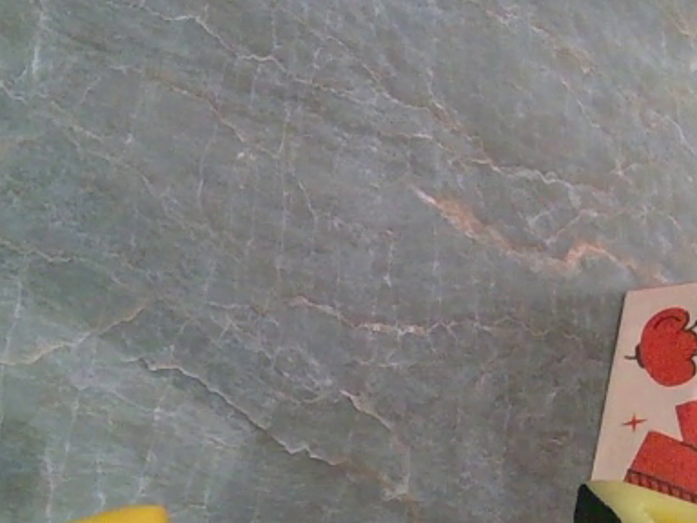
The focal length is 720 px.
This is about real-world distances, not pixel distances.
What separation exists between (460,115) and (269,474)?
155 millimetres

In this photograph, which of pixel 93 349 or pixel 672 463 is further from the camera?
pixel 672 463

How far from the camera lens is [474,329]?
0.266 m

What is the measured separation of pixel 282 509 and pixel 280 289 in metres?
0.063

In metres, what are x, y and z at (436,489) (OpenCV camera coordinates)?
(0.030, 0.077, 0.243)

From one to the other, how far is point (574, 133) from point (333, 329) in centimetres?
17.3

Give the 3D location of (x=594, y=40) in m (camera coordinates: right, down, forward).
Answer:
(0.124, -0.111, 0.356)

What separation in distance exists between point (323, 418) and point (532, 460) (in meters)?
0.104

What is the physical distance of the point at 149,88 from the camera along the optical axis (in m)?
0.195

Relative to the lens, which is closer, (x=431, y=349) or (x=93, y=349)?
(x=93, y=349)

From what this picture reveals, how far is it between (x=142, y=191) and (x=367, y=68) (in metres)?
0.099

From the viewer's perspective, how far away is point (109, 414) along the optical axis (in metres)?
0.176

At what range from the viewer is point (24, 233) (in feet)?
0.555

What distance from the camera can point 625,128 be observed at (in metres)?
0.362

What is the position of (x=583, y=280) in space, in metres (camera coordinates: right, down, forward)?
(0.105, 0.008, 0.318)

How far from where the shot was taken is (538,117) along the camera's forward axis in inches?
12.34

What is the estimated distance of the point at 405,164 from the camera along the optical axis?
0.255 meters

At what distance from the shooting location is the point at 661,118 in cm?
39.0

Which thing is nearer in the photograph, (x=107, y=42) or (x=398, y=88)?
(x=107, y=42)

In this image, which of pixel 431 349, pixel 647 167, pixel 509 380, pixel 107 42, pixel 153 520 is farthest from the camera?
pixel 647 167

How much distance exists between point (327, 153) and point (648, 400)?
0.580 feet

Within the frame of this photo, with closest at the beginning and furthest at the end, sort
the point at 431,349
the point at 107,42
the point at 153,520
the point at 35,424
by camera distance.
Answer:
1. the point at 153,520
2. the point at 35,424
3. the point at 107,42
4. the point at 431,349

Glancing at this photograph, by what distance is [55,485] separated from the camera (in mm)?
166
